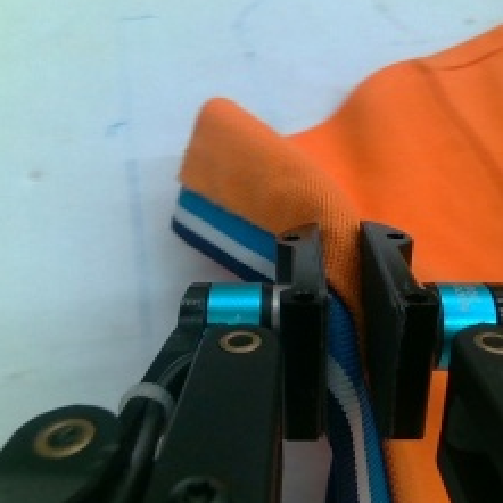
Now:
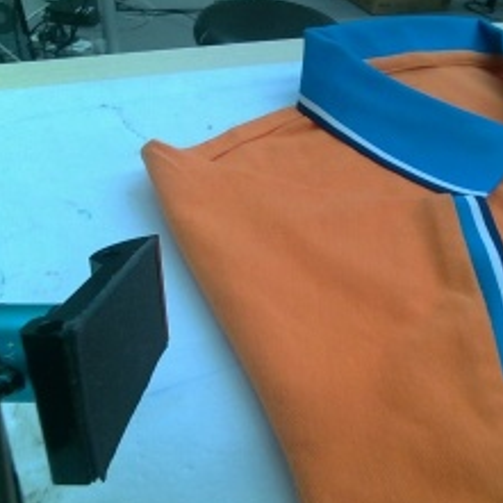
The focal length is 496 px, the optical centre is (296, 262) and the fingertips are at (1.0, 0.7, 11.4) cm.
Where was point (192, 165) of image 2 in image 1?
[454, 68]
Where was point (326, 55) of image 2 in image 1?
out of view
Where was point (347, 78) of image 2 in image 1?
out of view
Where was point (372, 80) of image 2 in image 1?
out of view
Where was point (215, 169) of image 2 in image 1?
[479, 74]
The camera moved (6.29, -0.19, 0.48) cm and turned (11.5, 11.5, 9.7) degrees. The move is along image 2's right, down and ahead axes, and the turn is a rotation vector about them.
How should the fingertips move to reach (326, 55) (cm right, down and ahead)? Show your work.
Match in image 1: out of view, so can't triangulate
Estimated depth: about 26.8 cm
Right of the camera = (x - centre x) * depth / focal length = (326 - 296) * 26.8 / 496 = 1.6 cm
Down from the camera = (y - centre y) * depth / focal length = (55 - 262) * 26.8 / 496 = -11.2 cm
Offset = (right, down, depth) - fingertips = (1.6, -11.2, 26.8) - (1.0, 0.7, 11.4) = (0.6, -11.9, 15.4) cm
Is that point where the fingertips would close? no
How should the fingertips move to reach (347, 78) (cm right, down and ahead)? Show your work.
Match in image 1: out of view, so can't triangulate
Estimated depth: about 26.6 cm
Right of the camera = (x - centre x) * depth / focal length = (347 - 296) * 26.6 / 496 = 2.7 cm
Down from the camera = (y - centre y) * depth / focal length = (78 - 262) * 26.6 / 496 = -9.9 cm
Offset = (right, down, depth) - fingertips = (2.7, -9.9, 26.6) - (1.0, 0.7, 11.4) = (1.7, -10.6, 15.2) cm
Is that point where the fingertips would close? no
